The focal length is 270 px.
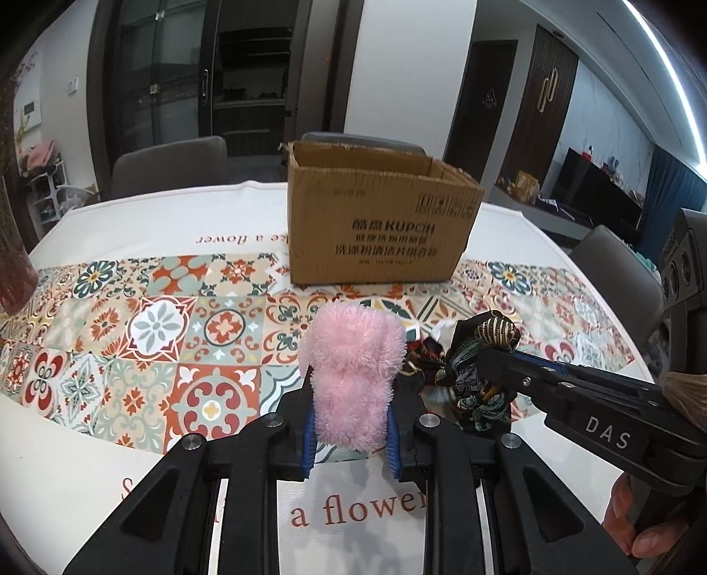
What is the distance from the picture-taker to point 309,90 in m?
1.168

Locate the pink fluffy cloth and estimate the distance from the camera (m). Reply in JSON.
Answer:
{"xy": [351, 376], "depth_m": 0.085}

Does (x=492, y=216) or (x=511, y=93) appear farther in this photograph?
(x=511, y=93)

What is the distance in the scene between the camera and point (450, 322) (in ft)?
1.084

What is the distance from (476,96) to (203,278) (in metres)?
3.612

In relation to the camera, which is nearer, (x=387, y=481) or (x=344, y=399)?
(x=344, y=399)

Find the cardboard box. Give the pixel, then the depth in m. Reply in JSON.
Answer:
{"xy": [376, 226], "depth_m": 0.294}

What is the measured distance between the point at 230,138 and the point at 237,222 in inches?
122.24

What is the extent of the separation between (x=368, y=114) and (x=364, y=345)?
1.431m

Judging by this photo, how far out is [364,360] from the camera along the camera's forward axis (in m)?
0.087

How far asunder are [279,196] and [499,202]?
2.405m

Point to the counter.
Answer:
(89, 478)

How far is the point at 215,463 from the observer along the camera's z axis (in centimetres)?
6.0

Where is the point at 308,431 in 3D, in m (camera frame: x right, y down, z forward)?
(-0.013, 0.040, 0.076)

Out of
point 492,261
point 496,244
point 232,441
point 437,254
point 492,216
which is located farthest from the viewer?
point 492,216

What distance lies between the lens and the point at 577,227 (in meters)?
2.236

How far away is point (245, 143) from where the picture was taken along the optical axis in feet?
8.928

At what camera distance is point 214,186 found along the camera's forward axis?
55.6cm

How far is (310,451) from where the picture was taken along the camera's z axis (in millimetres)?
74

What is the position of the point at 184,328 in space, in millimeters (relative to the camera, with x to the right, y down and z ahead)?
(-188, 31, 268)
